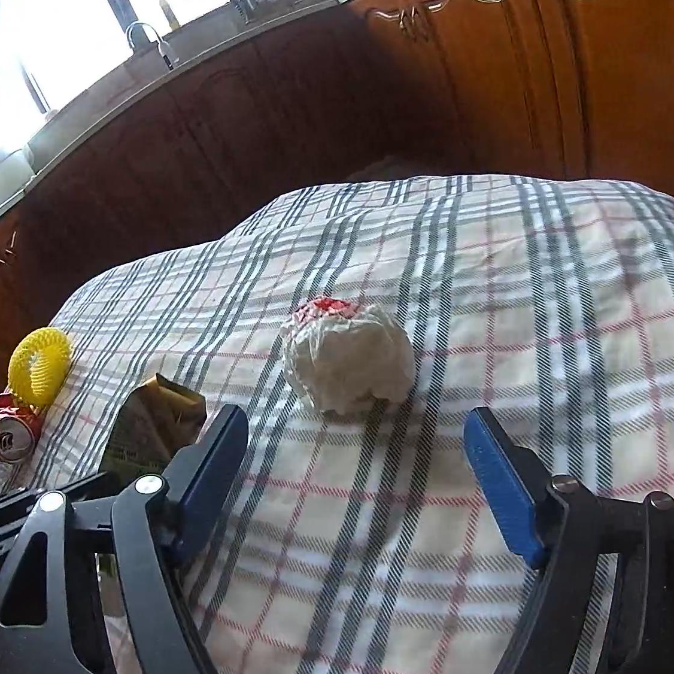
- Could you tell me the width of the crumpled white paper ball at <349, 349>? Roughly is fine.
- 57 mm.
